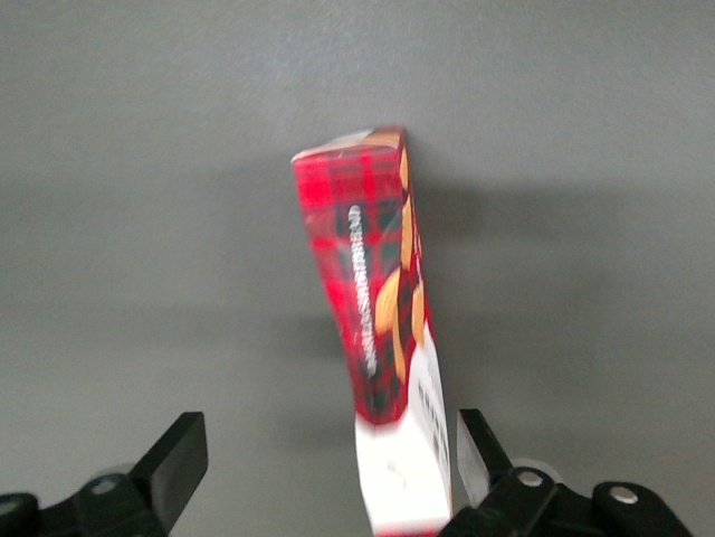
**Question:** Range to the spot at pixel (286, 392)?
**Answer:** 321 millimetres.

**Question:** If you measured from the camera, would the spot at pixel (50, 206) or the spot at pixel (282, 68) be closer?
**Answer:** The spot at pixel (282, 68).

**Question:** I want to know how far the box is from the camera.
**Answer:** 174 millimetres.

